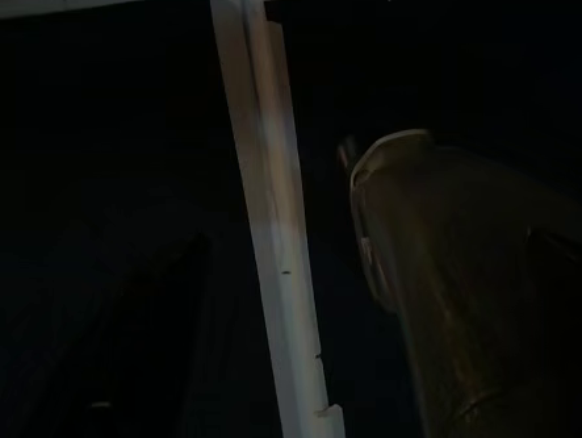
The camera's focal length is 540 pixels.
pixel column 325, row 375 range from camera	0.570 m
distance camera to pixel column 54, row 171	0.524 m
camera range to pixel column 325, row 149	0.513 m
pixel column 330, row 329 depth estimate	0.557 m
sensor-to-pixel column 113, row 149 distance	0.517 m
